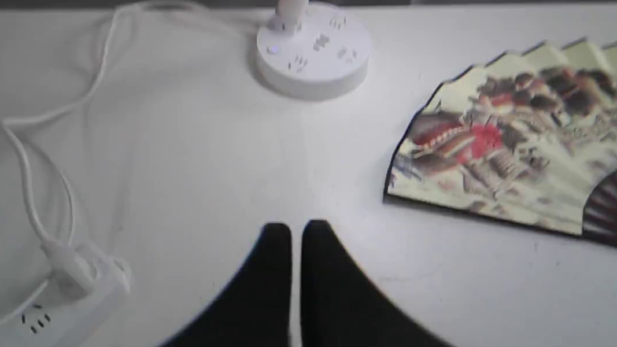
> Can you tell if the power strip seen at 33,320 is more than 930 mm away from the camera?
No.
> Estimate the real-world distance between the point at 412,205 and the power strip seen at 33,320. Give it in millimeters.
367 mm.
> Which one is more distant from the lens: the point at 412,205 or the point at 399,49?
The point at 399,49.
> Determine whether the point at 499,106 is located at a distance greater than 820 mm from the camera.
No.
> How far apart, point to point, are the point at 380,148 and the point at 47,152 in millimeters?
375 mm.
